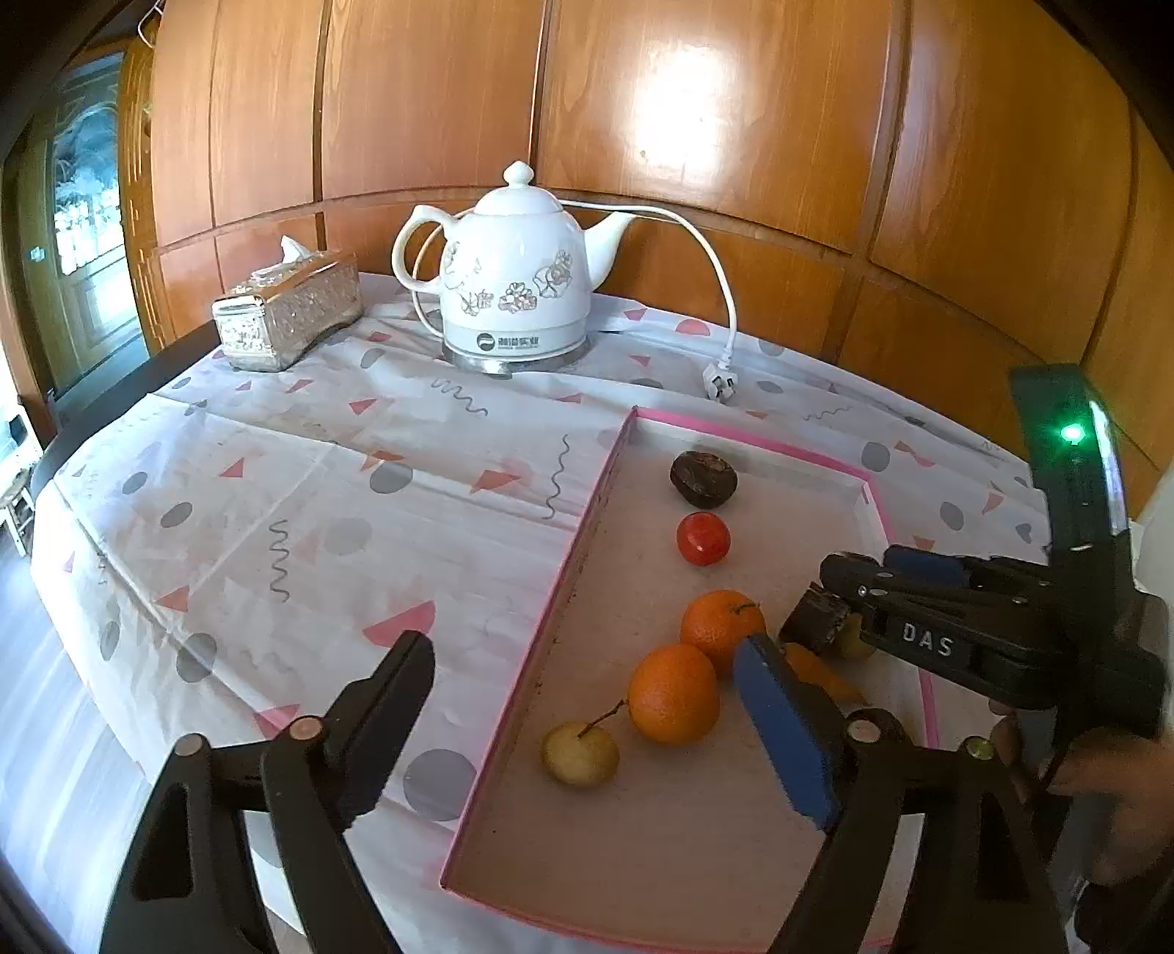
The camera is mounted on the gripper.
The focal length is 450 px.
<question>how wide the small red fruit is?</question>
<answer>29 mm.</answer>
